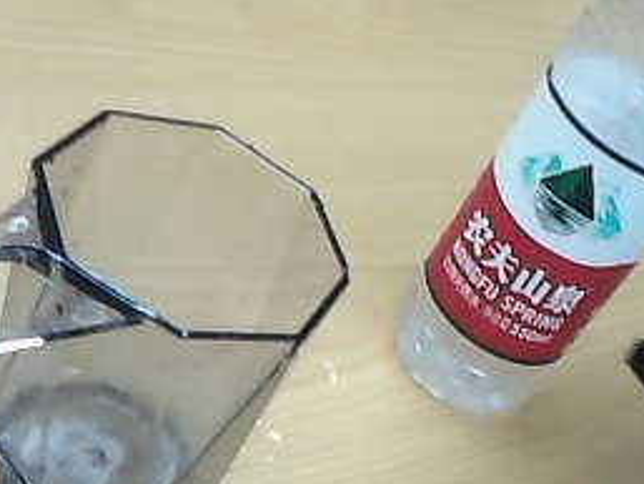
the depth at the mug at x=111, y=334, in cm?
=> 26.1 cm
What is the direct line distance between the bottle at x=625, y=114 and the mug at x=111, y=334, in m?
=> 0.164 m
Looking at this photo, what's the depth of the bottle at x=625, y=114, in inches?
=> 13.1 in
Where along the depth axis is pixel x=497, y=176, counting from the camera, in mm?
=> 380 mm
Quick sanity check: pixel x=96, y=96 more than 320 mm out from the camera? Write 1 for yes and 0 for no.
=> 1
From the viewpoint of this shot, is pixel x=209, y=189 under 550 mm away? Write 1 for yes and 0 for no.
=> 1
